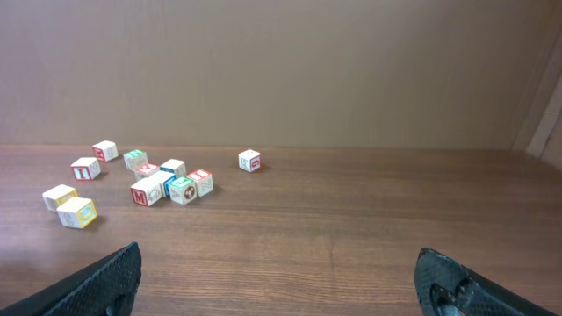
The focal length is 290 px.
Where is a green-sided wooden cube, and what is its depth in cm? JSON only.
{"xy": [182, 185], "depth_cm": 42.9}
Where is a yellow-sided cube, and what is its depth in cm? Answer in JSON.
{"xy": [76, 211], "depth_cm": 37.4}
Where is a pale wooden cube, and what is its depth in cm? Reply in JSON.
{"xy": [59, 194], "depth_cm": 40.7}
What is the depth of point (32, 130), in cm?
63.2
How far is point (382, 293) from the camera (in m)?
0.295
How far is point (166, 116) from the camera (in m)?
0.616
